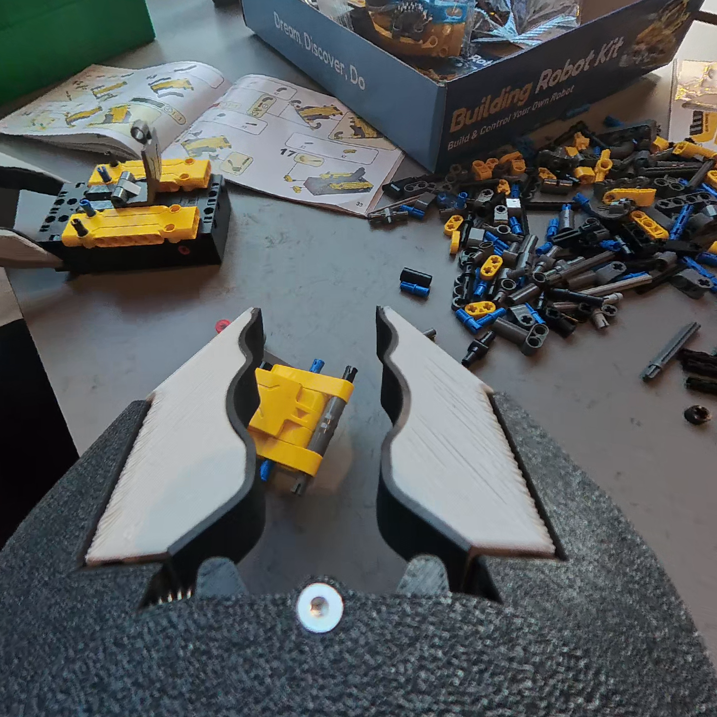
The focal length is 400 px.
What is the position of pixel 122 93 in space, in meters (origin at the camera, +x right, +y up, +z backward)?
(-0.208, 0.231, -0.325)

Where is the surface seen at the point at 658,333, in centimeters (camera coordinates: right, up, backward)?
(14.3, 1.2, -20.8)

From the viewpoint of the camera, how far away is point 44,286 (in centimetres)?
23.4

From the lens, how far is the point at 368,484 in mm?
171

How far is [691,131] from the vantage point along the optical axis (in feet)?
0.955

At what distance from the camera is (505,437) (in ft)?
0.283

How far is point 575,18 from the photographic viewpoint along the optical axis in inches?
12.07

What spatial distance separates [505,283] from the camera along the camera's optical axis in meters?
0.218

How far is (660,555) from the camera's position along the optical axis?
0.158 metres

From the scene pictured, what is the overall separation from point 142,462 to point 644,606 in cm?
8.4

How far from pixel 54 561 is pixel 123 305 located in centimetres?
20.3

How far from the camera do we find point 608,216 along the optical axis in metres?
0.231

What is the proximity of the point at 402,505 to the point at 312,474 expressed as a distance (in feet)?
0.257

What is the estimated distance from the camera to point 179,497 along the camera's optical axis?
0.067 metres

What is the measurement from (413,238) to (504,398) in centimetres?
17.0

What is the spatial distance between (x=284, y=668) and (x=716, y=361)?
0.736 feet

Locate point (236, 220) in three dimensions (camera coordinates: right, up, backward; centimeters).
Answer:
(-8.5, 9.3, -26.1)

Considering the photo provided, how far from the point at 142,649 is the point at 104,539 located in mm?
22
